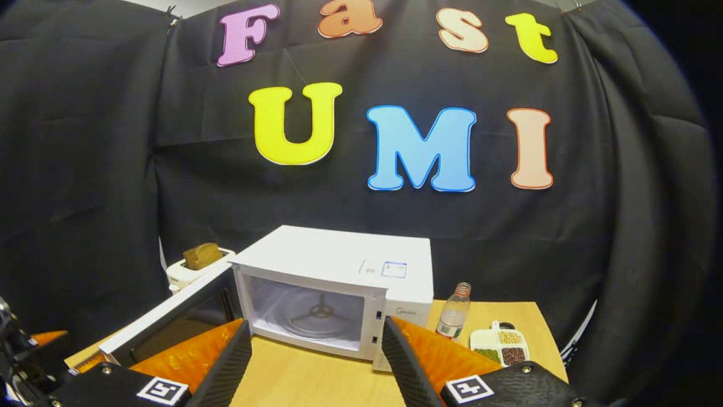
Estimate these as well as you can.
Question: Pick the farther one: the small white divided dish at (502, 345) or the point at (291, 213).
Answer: The point at (291, 213)

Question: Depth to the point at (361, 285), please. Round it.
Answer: 43 cm

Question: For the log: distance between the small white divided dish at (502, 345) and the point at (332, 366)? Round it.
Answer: 41 cm

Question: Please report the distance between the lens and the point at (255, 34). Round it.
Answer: 78 cm

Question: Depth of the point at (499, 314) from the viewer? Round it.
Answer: 65 cm

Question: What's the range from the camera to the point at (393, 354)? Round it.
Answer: 12 cm

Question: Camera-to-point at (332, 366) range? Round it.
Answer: 47 cm

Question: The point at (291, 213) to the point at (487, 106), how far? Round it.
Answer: 78 cm

